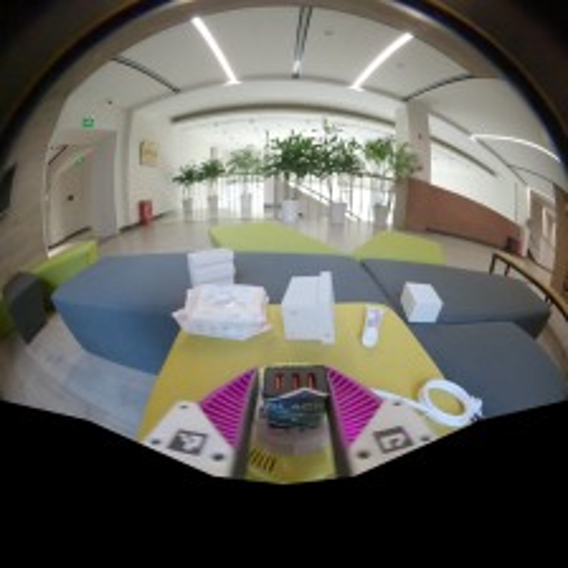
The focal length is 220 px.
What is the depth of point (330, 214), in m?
3.91
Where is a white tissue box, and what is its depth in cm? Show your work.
Location: (308, 308)
Opposite edges: (282, 308), (333, 308)
Apparent span = 333 - 282 = 51 px
Physical span ~ 7.1 cm
Distance = focal length * physical span / apparent span = 220 * 7.1 / 51 = 30.6 cm
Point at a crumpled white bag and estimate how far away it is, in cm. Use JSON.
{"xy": [221, 310], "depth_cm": 33.7}
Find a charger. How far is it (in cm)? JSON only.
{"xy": [290, 399], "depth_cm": 13.3}
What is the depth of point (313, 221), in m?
4.07
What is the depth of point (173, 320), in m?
0.49
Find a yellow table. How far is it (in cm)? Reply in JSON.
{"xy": [381, 361], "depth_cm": 28.8}
